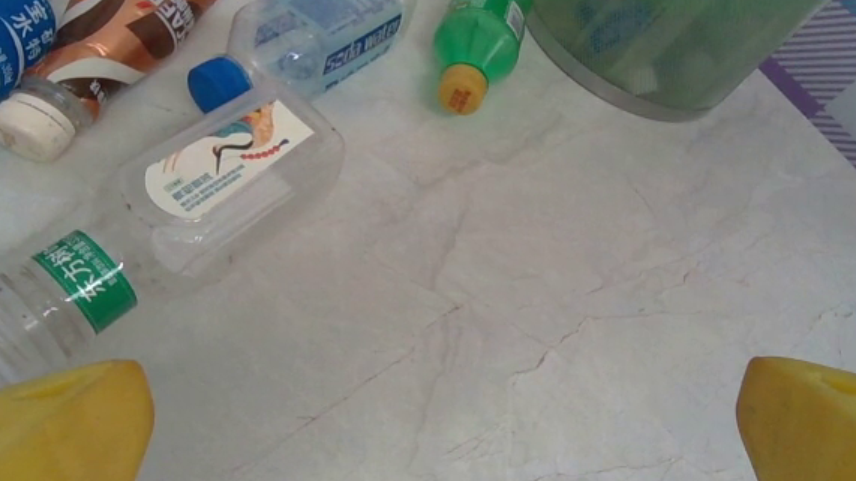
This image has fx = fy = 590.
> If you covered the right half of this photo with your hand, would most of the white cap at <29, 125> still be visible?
yes
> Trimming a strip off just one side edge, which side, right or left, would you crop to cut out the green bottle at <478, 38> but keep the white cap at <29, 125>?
right
